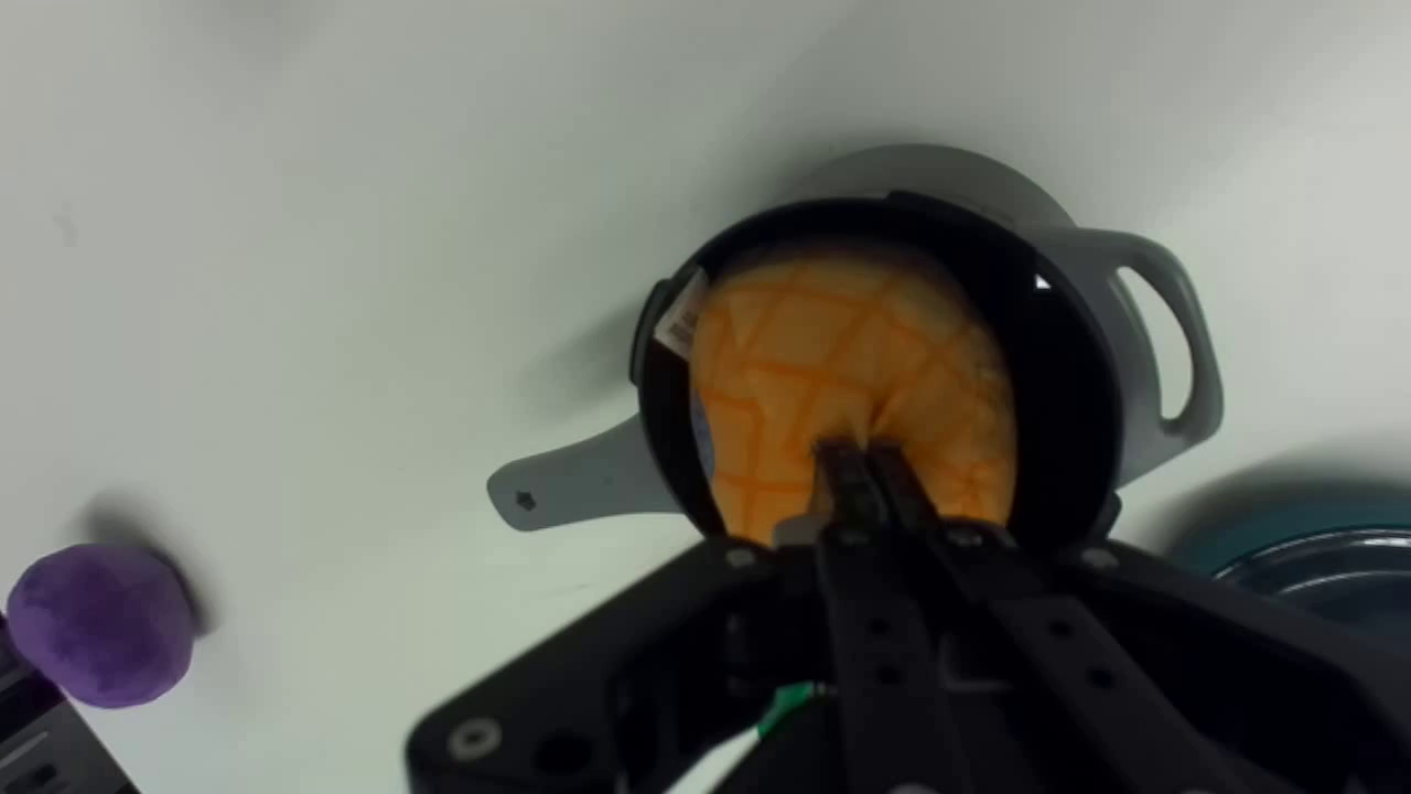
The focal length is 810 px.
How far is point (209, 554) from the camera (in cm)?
40.0
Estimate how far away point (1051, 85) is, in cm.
22.6
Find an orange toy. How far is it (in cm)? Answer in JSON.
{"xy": [844, 349], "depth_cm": 16.9}
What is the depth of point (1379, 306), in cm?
22.1
